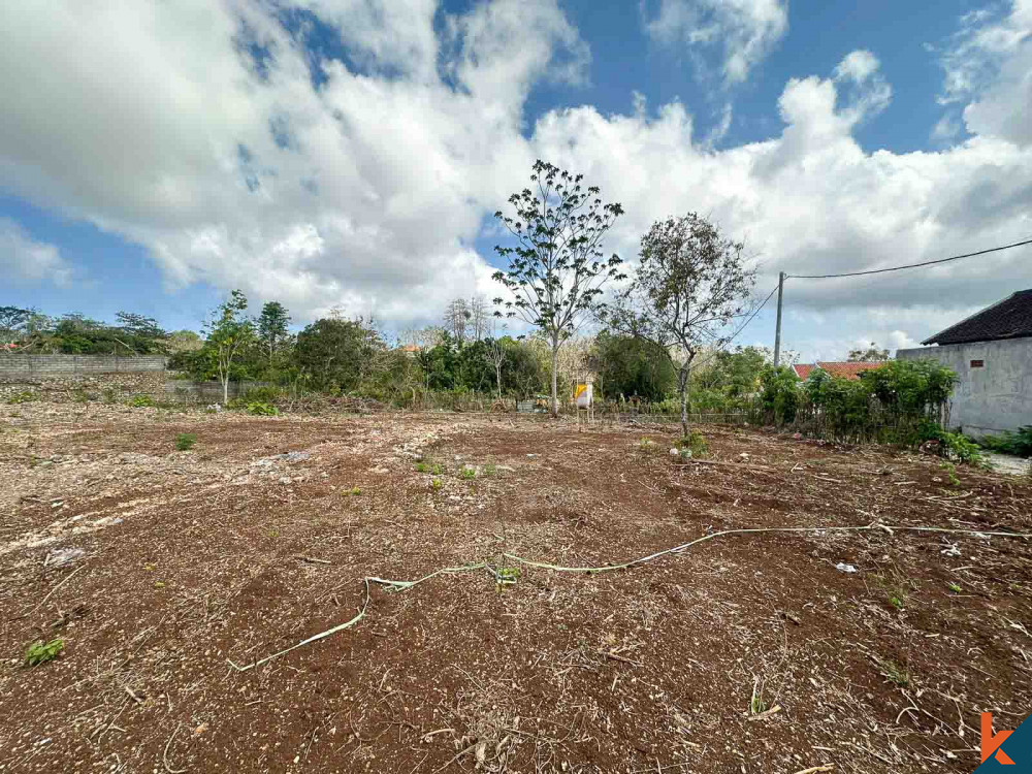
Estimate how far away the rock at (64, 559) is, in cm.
232.3
